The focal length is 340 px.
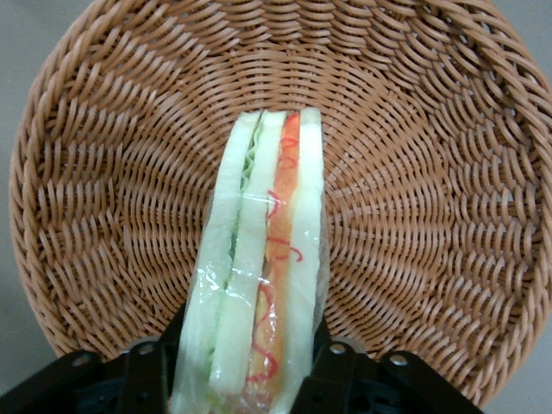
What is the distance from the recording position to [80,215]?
202 mm

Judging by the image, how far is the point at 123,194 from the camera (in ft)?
0.718

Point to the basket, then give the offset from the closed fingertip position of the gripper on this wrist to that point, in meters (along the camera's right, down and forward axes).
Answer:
[431,216], offset (0.107, -0.050, 0.043)

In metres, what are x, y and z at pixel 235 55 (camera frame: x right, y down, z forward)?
(-0.025, -0.093, 0.199)

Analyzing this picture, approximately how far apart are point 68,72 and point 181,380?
6.10 inches

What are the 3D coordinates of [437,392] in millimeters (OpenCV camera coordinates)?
(44, 50, 92)

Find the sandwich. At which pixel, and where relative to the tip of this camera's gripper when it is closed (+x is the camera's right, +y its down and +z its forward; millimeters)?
[262,258], offset (6, -34, -35)

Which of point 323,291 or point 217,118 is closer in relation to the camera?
point 323,291

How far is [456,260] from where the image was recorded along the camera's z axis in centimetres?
20.9

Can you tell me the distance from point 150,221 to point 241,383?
14.2 cm

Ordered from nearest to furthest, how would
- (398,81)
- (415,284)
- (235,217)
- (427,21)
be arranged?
(235,217) → (427,21) → (398,81) → (415,284)

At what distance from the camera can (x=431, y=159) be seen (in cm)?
20.4

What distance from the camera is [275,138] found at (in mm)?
162

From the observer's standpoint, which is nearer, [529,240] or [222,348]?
[222,348]

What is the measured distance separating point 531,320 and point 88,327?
24.6 cm

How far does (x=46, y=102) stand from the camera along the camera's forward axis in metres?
0.167

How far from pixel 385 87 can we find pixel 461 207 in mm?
86

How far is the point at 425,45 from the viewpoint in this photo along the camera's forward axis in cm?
17.1

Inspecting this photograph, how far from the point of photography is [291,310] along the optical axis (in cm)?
12.0
